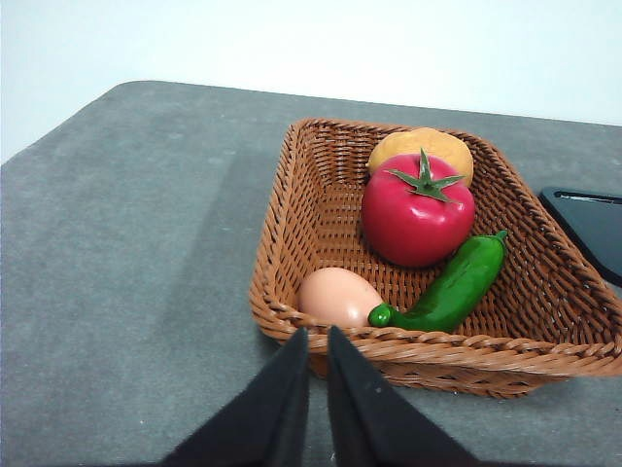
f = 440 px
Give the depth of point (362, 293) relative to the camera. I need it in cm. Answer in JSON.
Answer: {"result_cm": 24.6}
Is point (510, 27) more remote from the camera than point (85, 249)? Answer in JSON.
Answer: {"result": true}
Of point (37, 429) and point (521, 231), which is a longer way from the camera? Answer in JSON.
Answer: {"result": "point (521, 231)"}
